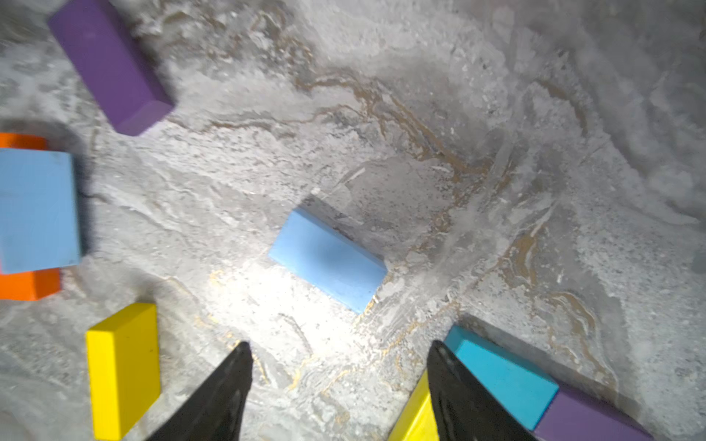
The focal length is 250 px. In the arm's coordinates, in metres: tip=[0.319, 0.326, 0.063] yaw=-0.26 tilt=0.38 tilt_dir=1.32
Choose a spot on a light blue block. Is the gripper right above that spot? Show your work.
Light blue block: pixel (329, 260)
Going straight down, the gripper lands at: (345, 310)
Error right in the picture: about -0.009 m
Error up in the picture: about 0.027 m
Picture right, in the arm's axes = (cos(yaw), sin(yaw)) = (cos(-0.26), sin(-0.26)) = (0.966, -0.257)
Picture up, in the arm's axes = (-sin(yaw), cos(yaw)) = (0.257, 0.966)
Move = error right * picture right + error up * picture up = -0.009 * (0.966, -0.257) + 0.027 * (0.257, 0.966) = (-0.002, 0.028) m
New position = tip + move = (0.319, 0.326) + (-0.002, 0.028) = (0.317, 0.354) m
Length of the move = sqrt((-0.002)^2 + 0.028^2) = 0.028 m
Lined up (within 0.02 m)? 0.028 >= 0.02, so no
